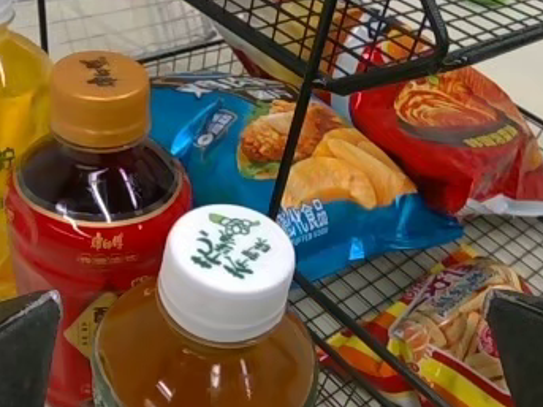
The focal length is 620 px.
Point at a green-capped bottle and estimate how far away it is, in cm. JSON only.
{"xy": [206, 363], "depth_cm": 14.9}
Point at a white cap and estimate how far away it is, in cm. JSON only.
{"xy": [227, 260], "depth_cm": 14.0}
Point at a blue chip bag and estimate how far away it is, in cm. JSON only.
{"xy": [353, 208], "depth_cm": 28.3}
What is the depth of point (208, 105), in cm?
30.7
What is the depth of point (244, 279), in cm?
13.6
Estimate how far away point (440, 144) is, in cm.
31.4
